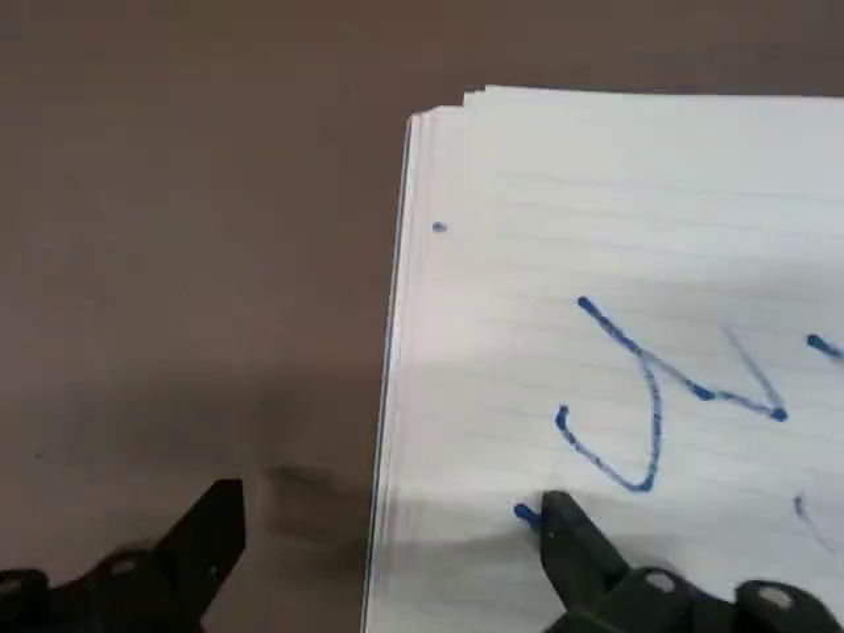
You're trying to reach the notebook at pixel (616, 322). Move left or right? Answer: right
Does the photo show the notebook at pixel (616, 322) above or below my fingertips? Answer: above
